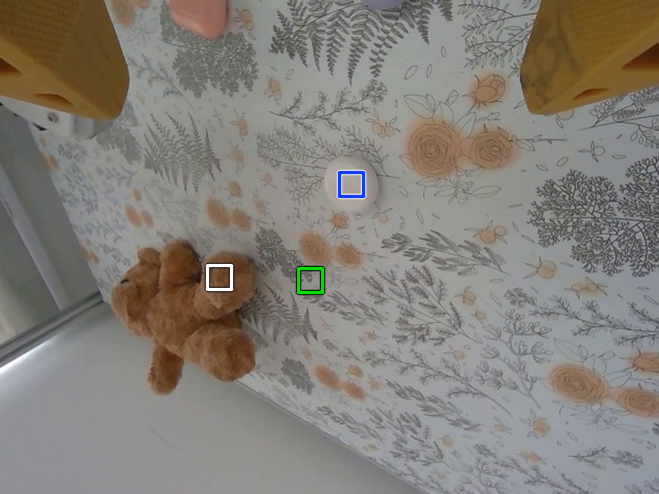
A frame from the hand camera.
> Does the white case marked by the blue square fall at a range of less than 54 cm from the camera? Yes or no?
Yes
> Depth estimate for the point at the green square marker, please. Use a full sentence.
The estimated depth of the point at the green square marker from the camera is 45.5 cm.
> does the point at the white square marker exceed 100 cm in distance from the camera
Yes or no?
No
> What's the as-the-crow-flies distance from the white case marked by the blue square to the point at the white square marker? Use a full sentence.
The actual distance between the white case marked by the blue square and the point at the white square marker is close to 20.6 cm.
